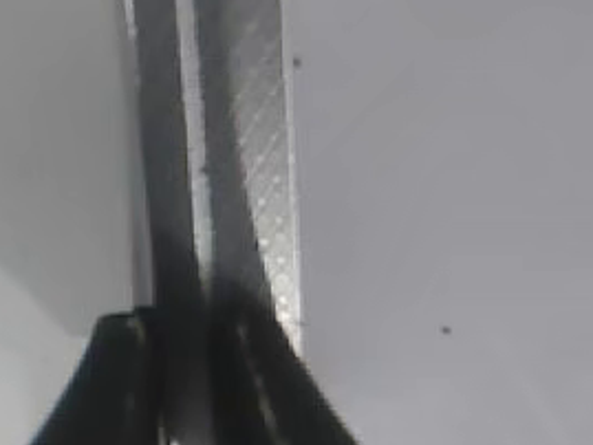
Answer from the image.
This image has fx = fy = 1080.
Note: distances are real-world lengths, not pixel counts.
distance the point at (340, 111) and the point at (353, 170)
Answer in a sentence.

The point at (353, 170) lies at a distance from the point at (340, 111) of about 0.3 inches.

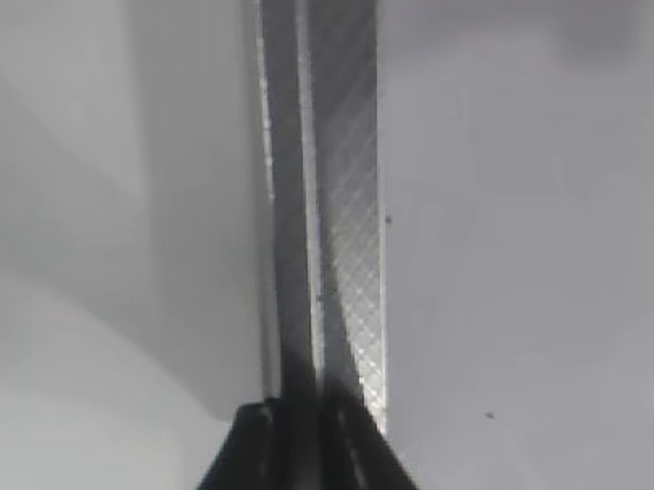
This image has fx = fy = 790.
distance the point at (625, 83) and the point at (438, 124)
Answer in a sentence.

The point at (438, 124) lies at a distance from the point at (625, 83) of about 1.5 inches.

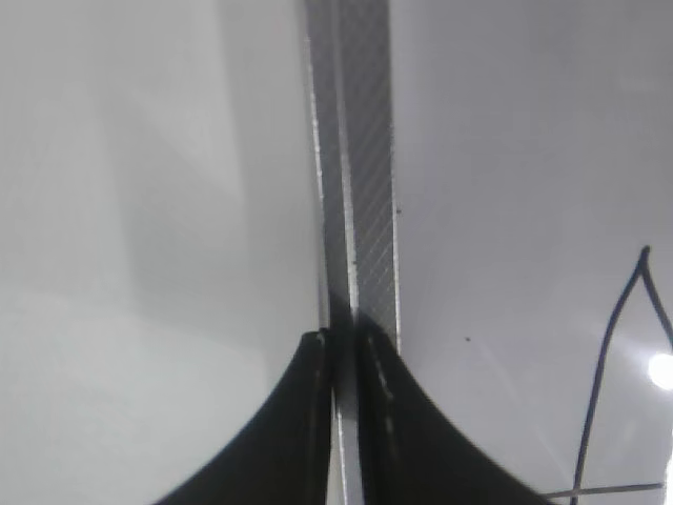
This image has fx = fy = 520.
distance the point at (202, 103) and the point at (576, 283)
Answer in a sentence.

The point at (576, 283) lies at a distance from the point at (202, 103) of about 5.0 inches.

